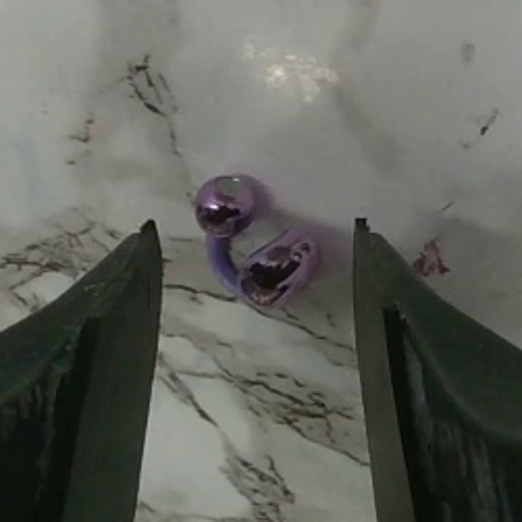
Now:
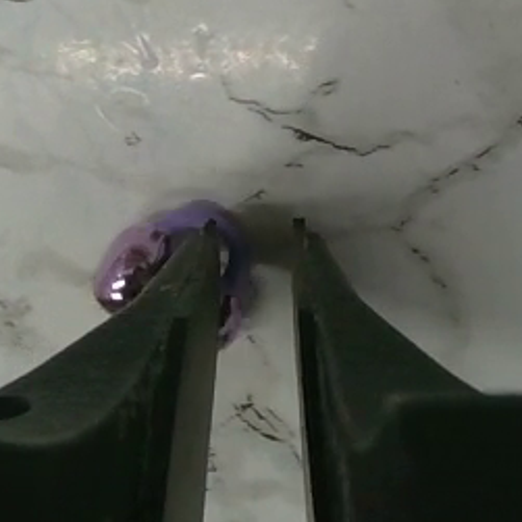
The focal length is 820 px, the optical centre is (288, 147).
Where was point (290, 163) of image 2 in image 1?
out of view
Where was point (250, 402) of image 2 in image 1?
[146, 64]
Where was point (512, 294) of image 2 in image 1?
out of view
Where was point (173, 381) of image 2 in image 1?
on the gripper
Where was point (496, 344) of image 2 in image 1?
[398, 33]
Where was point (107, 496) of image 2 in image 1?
on the gripper
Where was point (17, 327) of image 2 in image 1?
out of view
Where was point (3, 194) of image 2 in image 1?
out of view
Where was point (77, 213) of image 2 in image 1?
out of view
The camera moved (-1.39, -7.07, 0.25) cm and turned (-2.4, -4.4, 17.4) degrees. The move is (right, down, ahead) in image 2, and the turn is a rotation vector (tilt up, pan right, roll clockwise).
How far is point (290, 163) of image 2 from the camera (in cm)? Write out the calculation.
Same point in image 1: out of view, so can't triangulate
Depth by eye ≈ 14.5 cm
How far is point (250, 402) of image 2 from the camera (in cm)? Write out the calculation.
Same point in image 1: (146, 64)
Lens distortion: small
Without the rotation = (146, 64) rotated by (2.4, 4.4, -17.4) degrees = (186, 67)
Disparity in y = 67 − 402 = -335 px
Pixels from centre = 67 − 147 = -80 px
Depth = (focal length × move down − pixels from centre × move ahead) / disparity = (820 × (-7.07) − (-80) × 0.25) / (-335) = (-5797.4 − (-20)) / (-335) = -5777.4 / (-335) = 17.2 cm
